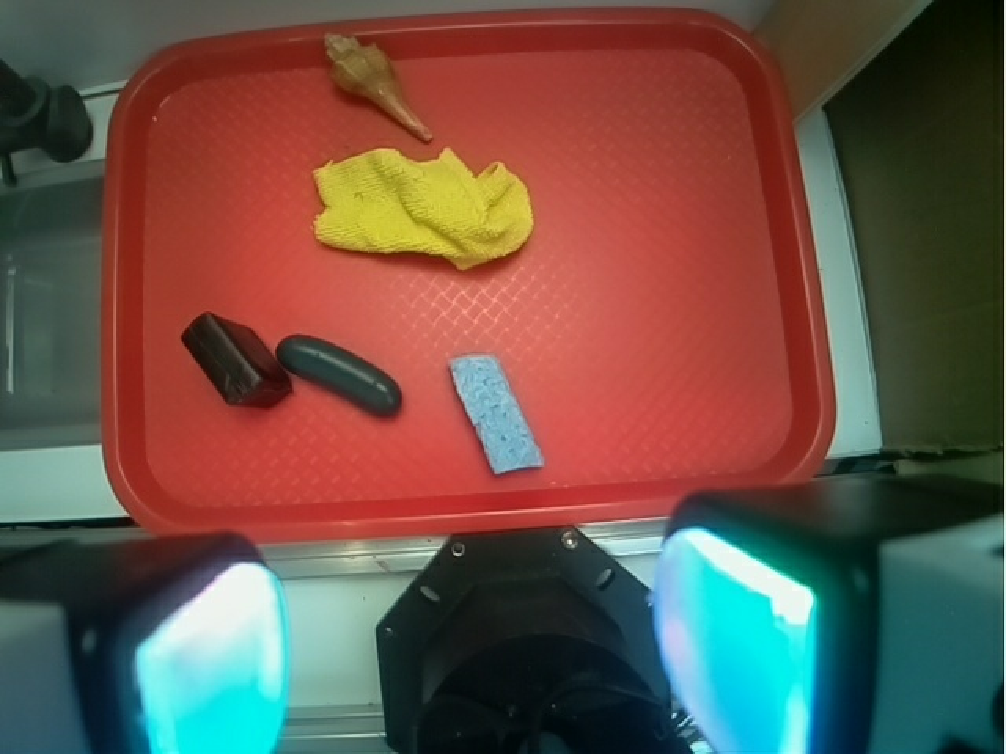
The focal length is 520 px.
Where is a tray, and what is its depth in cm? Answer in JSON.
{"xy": [676, 236], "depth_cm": 29.3}
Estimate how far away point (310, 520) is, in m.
0.271
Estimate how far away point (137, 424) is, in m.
0.279
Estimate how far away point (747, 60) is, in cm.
29.4
